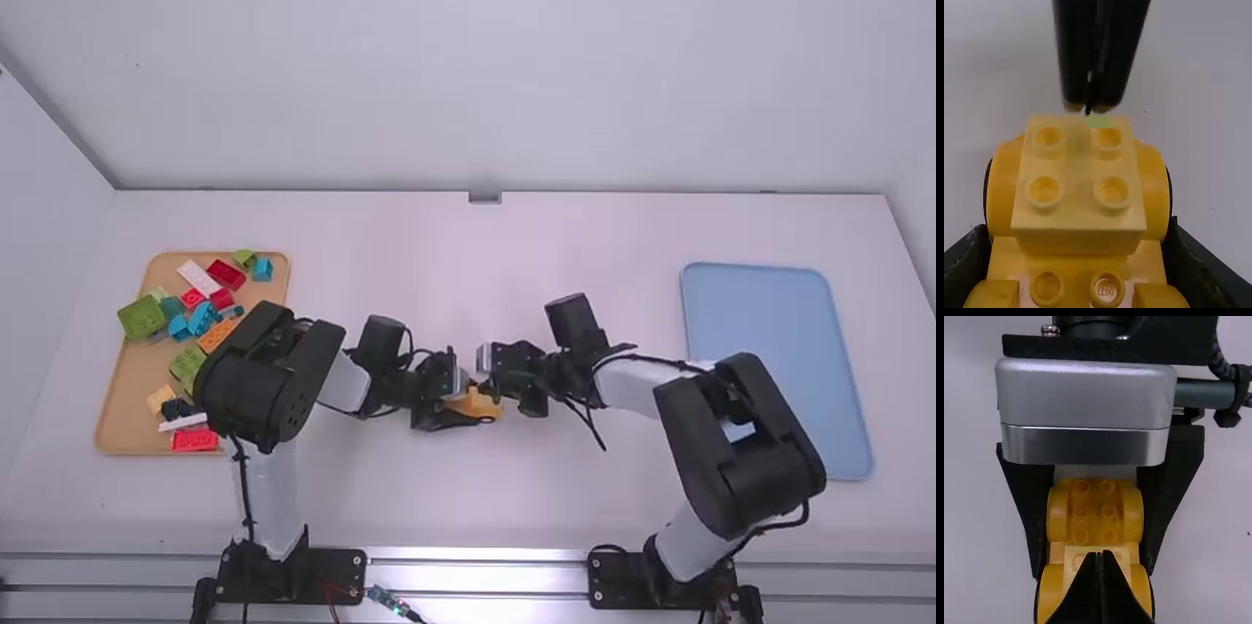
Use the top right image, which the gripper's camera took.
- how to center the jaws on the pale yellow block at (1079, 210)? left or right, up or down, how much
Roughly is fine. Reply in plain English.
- Just 0 centimeters right and 3 centimeters up.
